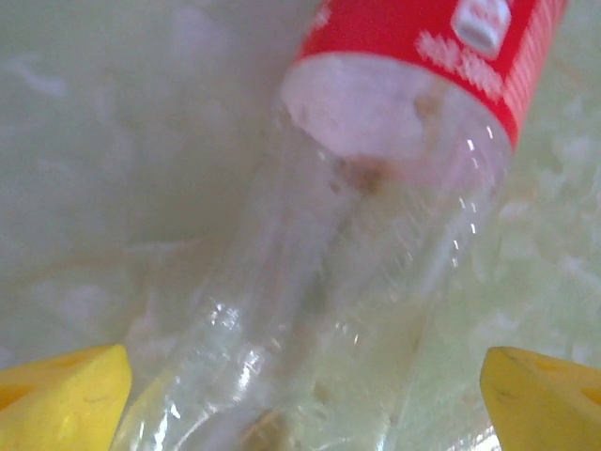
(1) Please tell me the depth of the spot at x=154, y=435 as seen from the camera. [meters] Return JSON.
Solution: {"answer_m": 0.111}
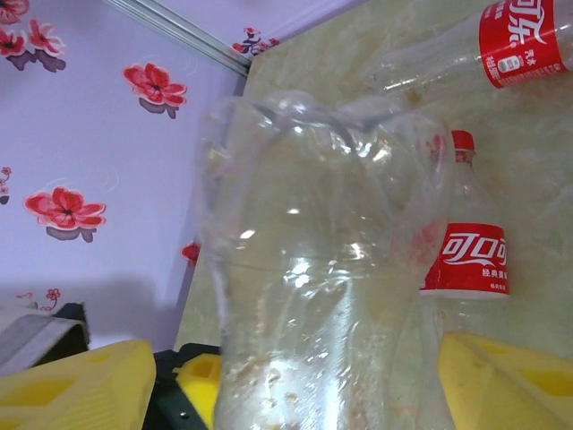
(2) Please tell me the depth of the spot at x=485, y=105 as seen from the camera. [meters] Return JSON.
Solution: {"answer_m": 0.300}
